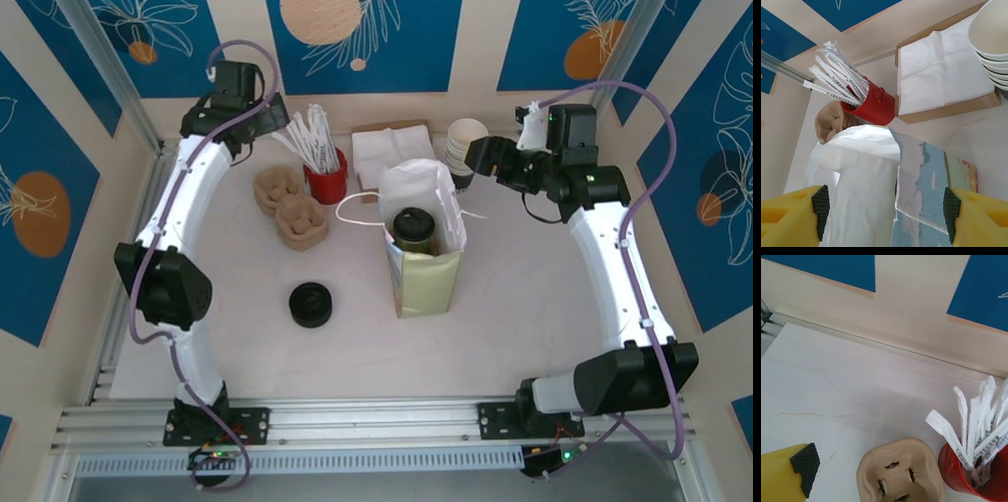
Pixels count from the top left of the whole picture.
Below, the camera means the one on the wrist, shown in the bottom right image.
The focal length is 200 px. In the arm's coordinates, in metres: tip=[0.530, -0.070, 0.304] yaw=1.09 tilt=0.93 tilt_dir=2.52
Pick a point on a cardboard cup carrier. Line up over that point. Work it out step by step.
Cardboard cup carrier: at (900, 473)
Going straight down, the gripper lands at: (888, 471)
Offset right in the image ≈ 0.017 m
Offset up in the image ≈ -0.002 m
Image right, in the arm's axes = (cos(yaw), sin(yaw)) = (cos(1.09), sin(1.09)) = (0.462, 0.887)
Image up, in the arm's axes = (-sin(yaw), cos(yaw)) = (-0.887, 0.462)
Move = offset right × image right + offset up × image up = 0.017 × (0.462, 0.887) + (-0.002) × (-0.887, 0.462) = (0.010, 0.014) m
New position = tip + move = (0.530, -0.070) + (0.010, 0.014) = (0.540, -0.056) m
Distance to move = √(0.010² + 0.014²) = 0.017 m
Lined up before the move (within 0.02 m)? 0.017 < 0.02, so yes
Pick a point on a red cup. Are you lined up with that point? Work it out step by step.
Red cup: at (1000, 476)
Going straight down, the gripper lands at: (888, 471)
Offset right in the image ≈ 0.171 m
Offset up in the image ≈ -0.009 m
Image right, in the arm's axes = (cos(yaw), sin(yaw)) = (cos(1.09), sin(1.09)) = (0.462, 0.887)
Image up, in the arm's axes = (-sin(yaw), cos(yaw)) = (-0.887, 0.462)
Move = offset right × image right + offset up × image up = 0.171 × (0.462, 0.887) + (-0.009) × (-0.887, 0.462) = (0.087, 0.148) m
New position = tip + move = (0.530, -0.070) + (0.087, 0.148) = (0.617, 0.078) m
Distance to move = √(0.087² + 0.148²) = 0.172 m
Lined up (within 0.02 m)? 0.172 ≥ 0.02, so no
